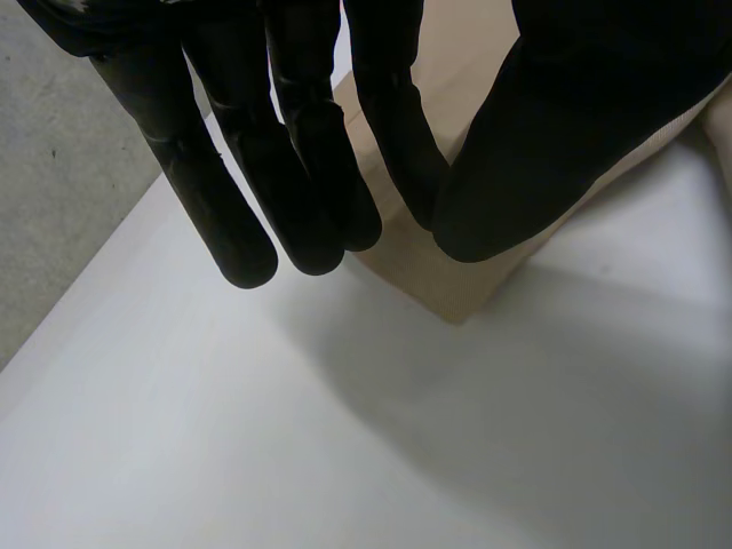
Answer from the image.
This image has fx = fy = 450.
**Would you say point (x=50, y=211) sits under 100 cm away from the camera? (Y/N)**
Y

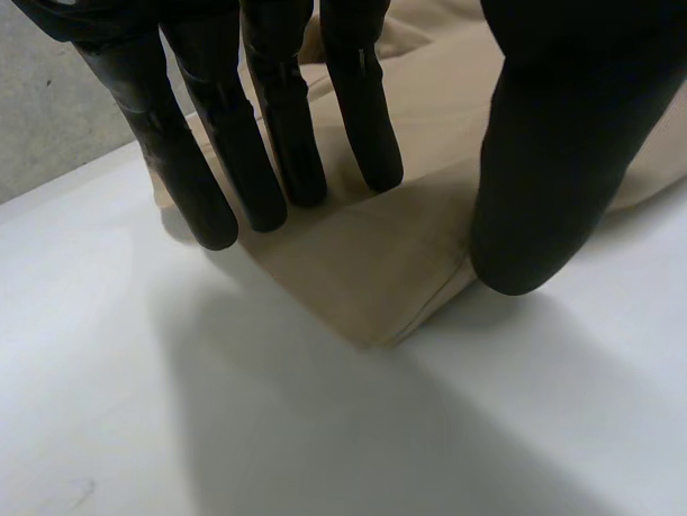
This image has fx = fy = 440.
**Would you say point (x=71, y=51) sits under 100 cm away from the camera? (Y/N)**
Y

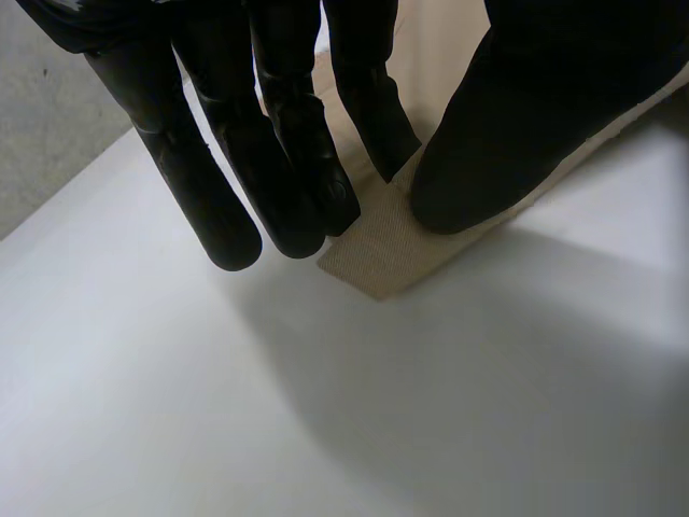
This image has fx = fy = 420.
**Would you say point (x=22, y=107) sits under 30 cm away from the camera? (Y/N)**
N

